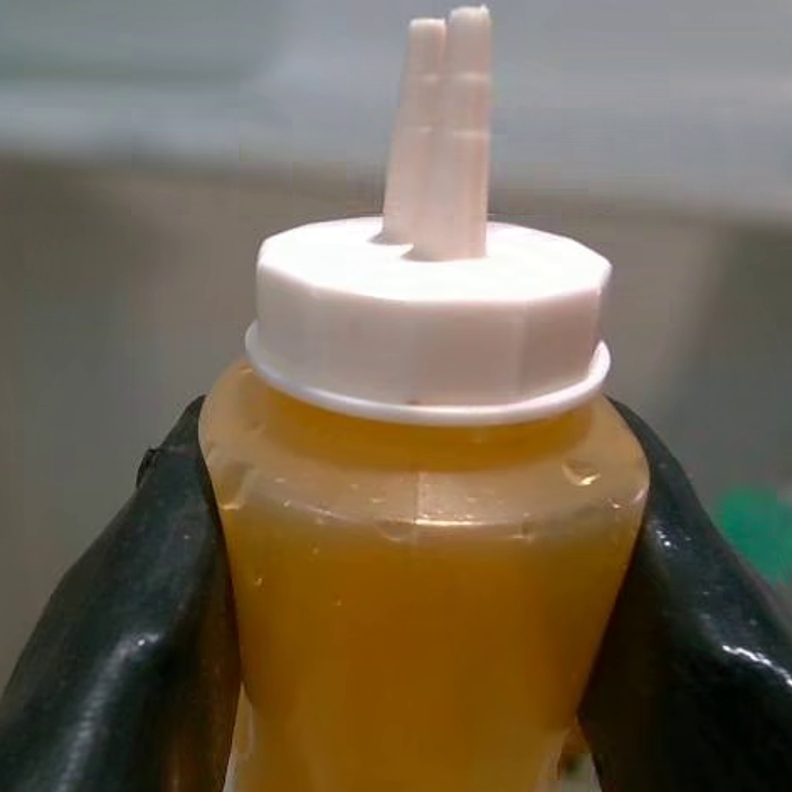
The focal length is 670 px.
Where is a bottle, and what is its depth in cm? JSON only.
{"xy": [431, 478], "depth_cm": 5.7}
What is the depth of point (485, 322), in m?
0.06
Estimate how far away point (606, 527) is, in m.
0.06
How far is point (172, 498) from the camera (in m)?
0.06
